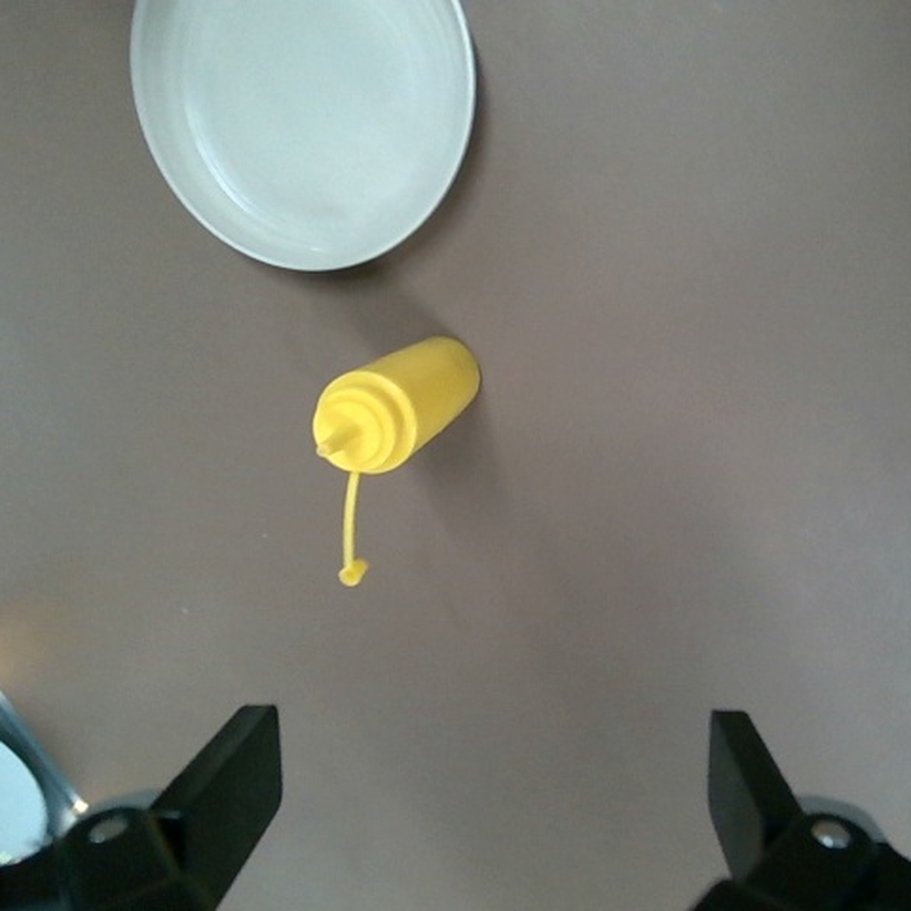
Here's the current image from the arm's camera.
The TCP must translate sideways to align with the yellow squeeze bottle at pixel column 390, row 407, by 5.7 centimetres left.
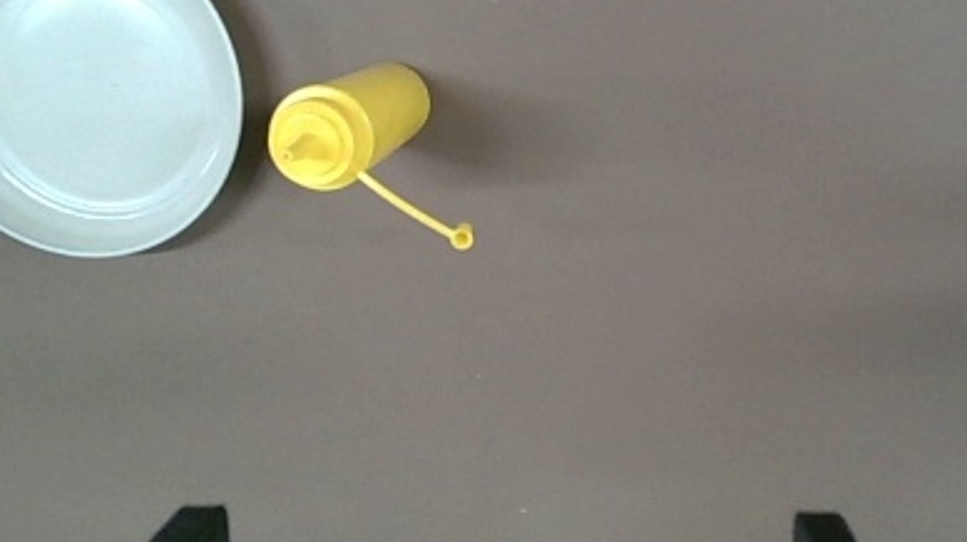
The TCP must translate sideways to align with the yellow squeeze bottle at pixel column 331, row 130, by 9.5 centimetres left.
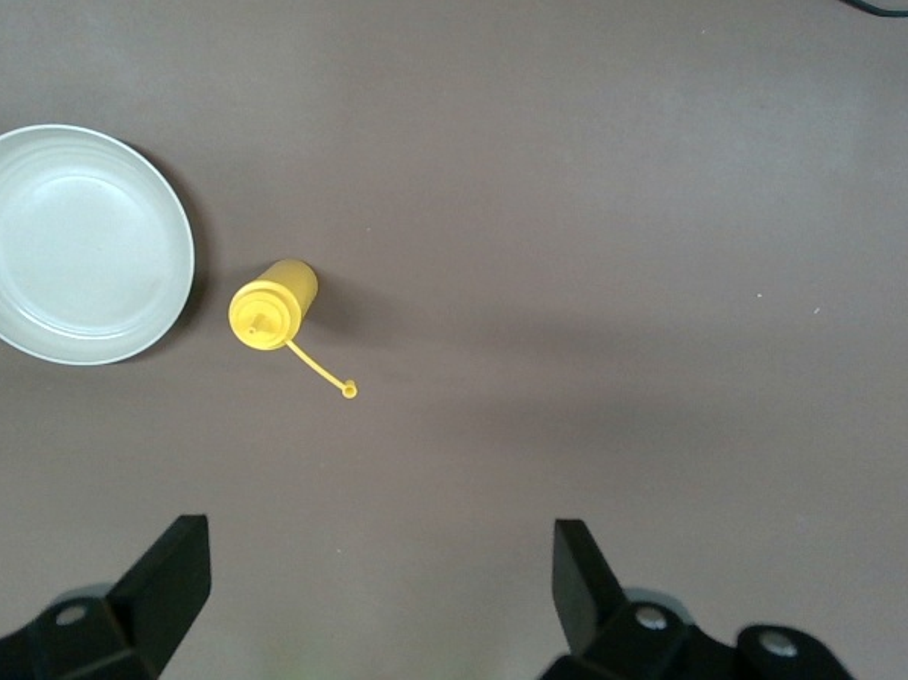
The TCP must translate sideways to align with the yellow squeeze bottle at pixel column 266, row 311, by 8.9 centimetres left.
